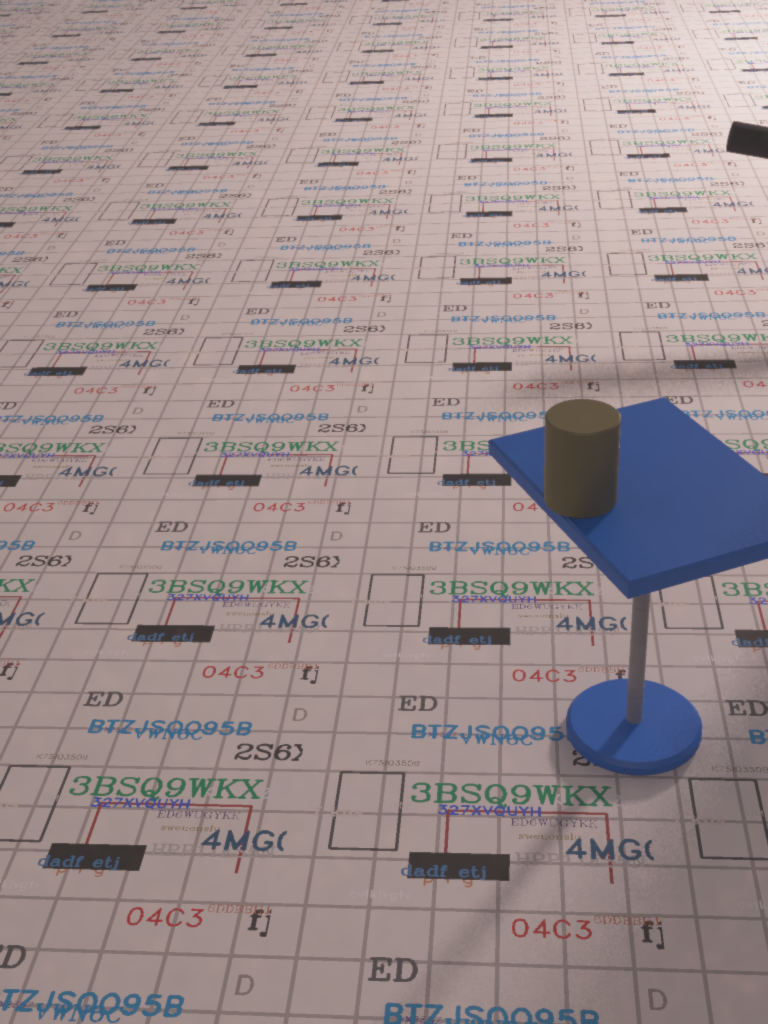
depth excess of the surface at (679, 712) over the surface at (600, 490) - 97 millimetres
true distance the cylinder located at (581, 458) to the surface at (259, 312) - 567 millimetres
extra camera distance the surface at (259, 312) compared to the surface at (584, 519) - 511 millimetres
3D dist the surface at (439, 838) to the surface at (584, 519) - 150 millimetres
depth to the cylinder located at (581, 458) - 490 millimetres
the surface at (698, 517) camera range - 501 millimetres
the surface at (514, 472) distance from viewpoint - 543 millimetres
